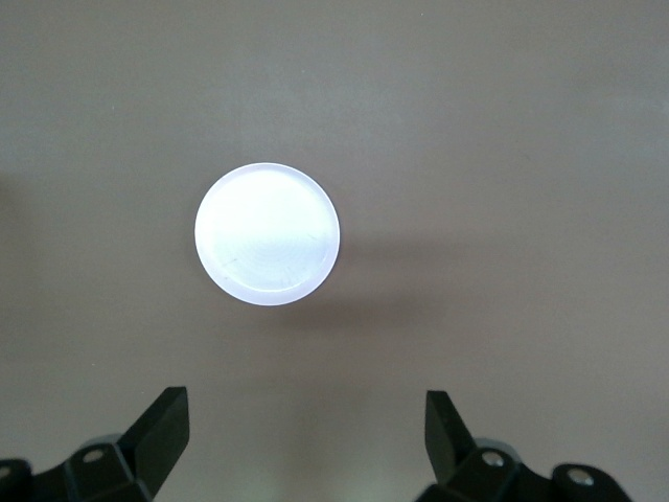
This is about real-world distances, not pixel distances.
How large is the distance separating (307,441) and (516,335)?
337 millimetres

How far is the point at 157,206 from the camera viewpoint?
522mm

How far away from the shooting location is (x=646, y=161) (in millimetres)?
526

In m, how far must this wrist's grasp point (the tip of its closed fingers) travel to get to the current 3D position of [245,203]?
0.390

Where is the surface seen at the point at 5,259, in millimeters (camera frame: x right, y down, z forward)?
(-438, 10, 530)

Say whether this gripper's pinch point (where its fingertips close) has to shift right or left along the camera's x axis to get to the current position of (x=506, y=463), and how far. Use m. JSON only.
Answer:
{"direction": "right", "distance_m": 0.054}

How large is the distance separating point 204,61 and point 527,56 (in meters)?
0.398

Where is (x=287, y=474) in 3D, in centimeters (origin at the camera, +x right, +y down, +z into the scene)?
(-7.3, 33.0, 59.9)

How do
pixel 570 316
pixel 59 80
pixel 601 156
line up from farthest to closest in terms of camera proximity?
pixel 570 316 → pixel 601 156 → pixel 59 80

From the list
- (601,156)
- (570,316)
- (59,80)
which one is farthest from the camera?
(570,316)

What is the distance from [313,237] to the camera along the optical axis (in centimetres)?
52.7

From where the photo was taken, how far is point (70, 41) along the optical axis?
0.482 meters

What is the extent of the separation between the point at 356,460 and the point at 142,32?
0.640m

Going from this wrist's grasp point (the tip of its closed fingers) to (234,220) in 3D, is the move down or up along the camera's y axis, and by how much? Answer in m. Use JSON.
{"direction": "up", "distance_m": 0.102}

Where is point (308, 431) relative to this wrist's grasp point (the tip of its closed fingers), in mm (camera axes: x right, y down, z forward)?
(-30, 200, 422)

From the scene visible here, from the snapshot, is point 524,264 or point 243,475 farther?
point 243,475

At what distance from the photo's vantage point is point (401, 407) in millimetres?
582

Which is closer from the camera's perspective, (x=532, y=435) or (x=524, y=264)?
(x=524, y=264)

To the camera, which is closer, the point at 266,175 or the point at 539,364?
the point at 266,175

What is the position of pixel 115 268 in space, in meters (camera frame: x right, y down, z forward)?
(-0.295, 0.021, 0.536)

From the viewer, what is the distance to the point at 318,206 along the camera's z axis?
0.518 metres

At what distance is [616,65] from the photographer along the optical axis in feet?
1.649

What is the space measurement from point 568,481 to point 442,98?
0.485m

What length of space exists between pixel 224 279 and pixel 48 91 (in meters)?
0.314

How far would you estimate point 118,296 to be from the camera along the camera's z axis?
543 mm

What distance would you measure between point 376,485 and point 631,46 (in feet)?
2.257

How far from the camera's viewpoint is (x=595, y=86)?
19.95 inches
